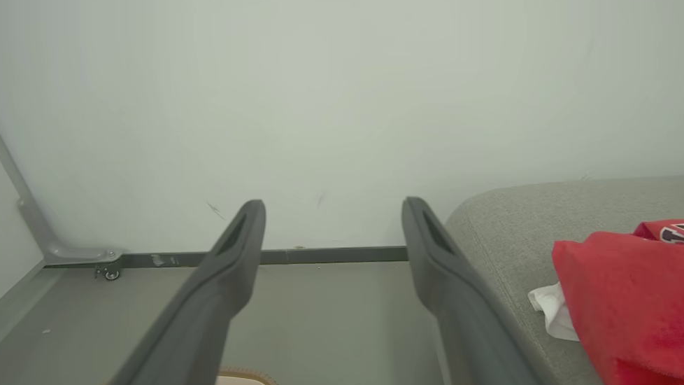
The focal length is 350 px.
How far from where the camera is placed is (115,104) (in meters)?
0.73

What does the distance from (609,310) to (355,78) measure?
0.57 meters

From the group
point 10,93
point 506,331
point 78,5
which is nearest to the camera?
point 506,331

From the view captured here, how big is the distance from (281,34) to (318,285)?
0.58m

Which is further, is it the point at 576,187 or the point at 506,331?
the point at 576,187

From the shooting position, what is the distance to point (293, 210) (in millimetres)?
861

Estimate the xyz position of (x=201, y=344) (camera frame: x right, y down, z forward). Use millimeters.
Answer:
(-28, 30, 65)

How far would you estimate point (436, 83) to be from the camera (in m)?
0.70

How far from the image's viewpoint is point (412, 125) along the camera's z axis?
748mm

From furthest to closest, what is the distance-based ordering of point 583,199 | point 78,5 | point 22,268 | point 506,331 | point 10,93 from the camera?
point 22,268
point 10,93
point 78,5
point 583,199
point 506,331

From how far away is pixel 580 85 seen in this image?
27.42 inches

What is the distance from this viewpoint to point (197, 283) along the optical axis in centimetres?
7.6

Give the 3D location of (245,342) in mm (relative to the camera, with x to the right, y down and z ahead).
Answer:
(-208, 325, 731)

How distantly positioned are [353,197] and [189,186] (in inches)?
15.95

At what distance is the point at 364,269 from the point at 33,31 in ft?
3.01

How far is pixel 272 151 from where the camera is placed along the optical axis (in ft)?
2.56

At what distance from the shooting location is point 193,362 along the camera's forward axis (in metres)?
0.06

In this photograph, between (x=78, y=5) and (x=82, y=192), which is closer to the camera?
(x=78, y=5)

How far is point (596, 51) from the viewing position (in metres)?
0.66

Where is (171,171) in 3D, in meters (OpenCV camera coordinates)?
(-0.413, -0.050, 0.811)

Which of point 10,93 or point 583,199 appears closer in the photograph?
point 583,199

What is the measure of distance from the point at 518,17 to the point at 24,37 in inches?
38.54

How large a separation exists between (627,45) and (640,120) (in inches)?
6.44
